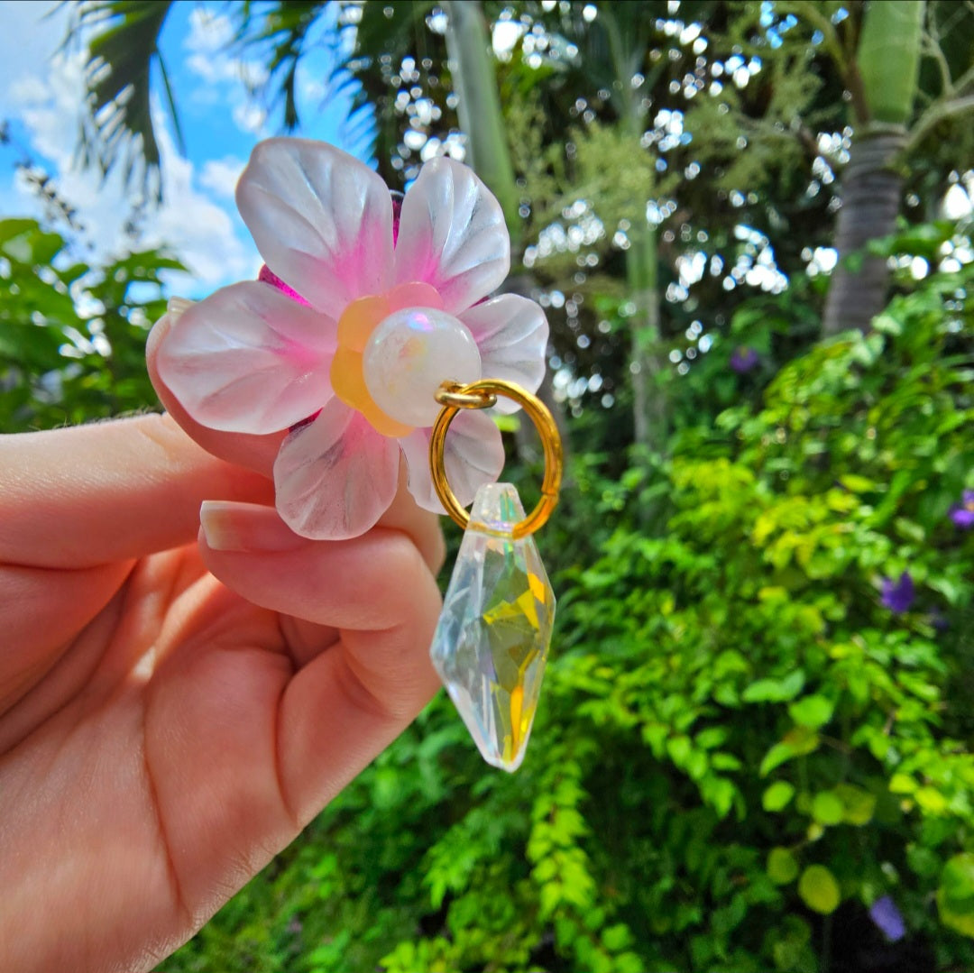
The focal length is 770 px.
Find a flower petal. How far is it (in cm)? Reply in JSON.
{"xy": [318, 220], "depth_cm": 9.1}
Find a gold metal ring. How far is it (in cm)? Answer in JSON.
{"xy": [484, 400], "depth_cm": 9.4}
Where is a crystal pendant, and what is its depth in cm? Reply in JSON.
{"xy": [496, 628], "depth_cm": 9.1}
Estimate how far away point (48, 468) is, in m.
0.118
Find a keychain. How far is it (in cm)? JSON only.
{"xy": [390, 391], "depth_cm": 9.4}
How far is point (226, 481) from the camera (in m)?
0.125
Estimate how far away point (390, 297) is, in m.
0.099
